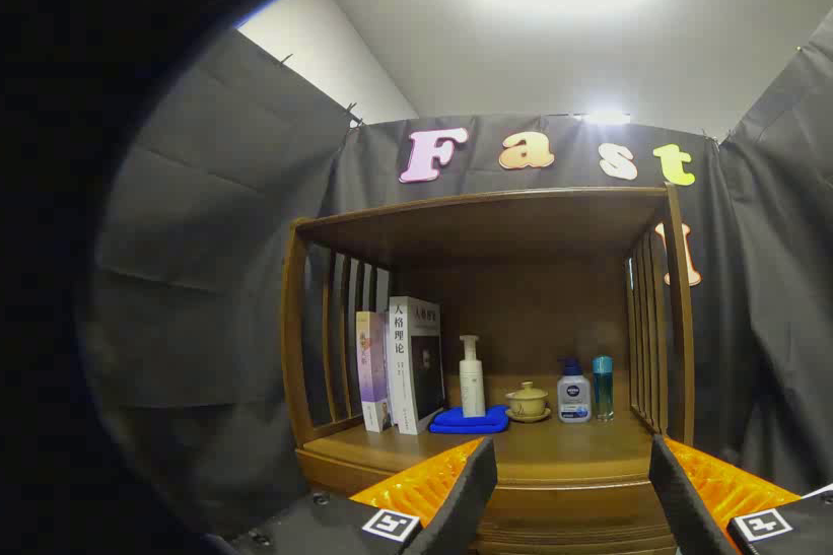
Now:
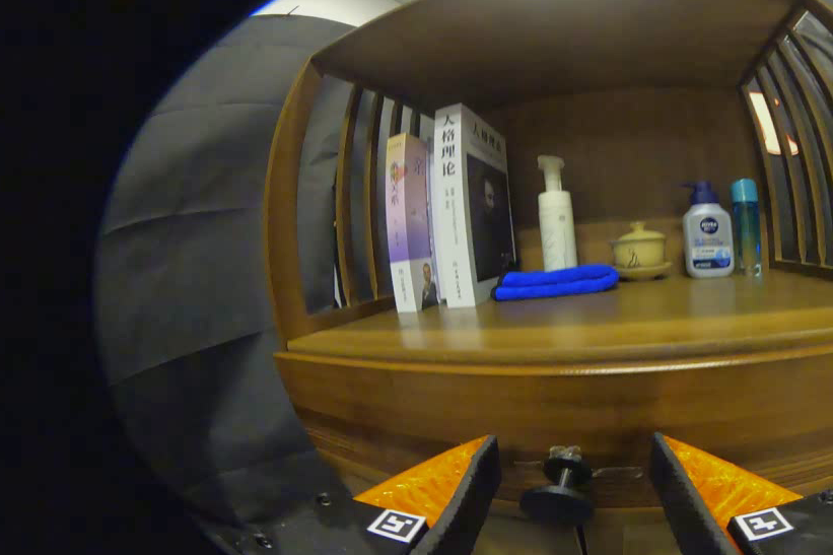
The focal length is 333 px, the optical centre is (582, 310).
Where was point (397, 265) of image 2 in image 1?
[366, 403]
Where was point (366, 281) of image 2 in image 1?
[343, 403]
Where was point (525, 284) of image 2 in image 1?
[449, 424]
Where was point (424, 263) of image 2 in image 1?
[383, 402]
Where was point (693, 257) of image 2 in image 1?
[562, 410]
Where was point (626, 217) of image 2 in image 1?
[521, 374]
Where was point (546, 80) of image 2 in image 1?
[472, 257]
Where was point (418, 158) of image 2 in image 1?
[377, 329]
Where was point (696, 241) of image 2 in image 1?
[564, 401]
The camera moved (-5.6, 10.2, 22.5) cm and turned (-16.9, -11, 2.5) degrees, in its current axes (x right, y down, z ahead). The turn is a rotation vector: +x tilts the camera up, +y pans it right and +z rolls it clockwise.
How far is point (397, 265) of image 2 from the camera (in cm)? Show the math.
Same point in image 1: (366, 403)
Lens distortion: too large to triangulate
Estimated depth ≈ 32.7 cm
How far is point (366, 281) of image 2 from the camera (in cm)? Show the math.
Same point in image 1: (343, 403)
Lens distortion: too large to triangulate
Estimated depth ≈ 34.2 cm
